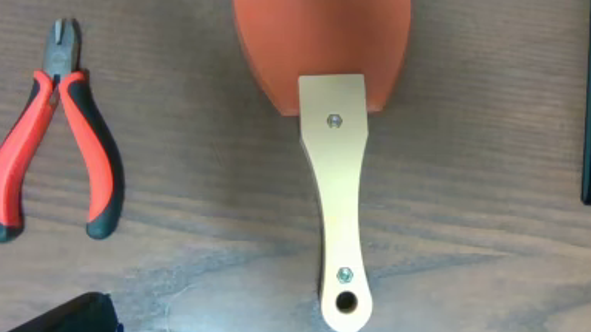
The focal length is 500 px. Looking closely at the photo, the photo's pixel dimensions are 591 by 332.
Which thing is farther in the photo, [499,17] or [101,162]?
[499,17]

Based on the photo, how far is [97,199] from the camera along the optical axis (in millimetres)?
250

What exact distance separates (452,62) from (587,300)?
0.493 feet

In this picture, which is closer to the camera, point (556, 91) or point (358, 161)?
point (358, 161)

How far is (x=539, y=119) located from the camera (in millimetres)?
268

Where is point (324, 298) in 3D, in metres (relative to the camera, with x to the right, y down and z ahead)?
(0.015, 0.063, 0.241)

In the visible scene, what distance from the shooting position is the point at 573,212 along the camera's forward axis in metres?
0.26

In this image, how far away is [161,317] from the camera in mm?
255

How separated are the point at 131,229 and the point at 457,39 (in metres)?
0.20

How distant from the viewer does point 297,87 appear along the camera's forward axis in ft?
0.85

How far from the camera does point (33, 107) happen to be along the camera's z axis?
0.26 m

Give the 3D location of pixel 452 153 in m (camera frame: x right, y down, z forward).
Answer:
(0.086, -0.007, 0.265)

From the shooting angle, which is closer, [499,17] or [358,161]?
[358,161]

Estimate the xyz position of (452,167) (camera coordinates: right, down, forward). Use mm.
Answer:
(86, 1, 265)

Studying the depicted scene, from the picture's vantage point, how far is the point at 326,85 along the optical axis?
25.3 cm

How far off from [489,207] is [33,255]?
23.0 cm

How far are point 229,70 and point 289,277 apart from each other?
0.11 meters

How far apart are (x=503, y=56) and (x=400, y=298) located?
0.484 ft

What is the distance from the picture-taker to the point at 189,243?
259mm

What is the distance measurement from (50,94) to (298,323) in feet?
0.54

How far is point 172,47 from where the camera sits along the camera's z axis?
0.890ft
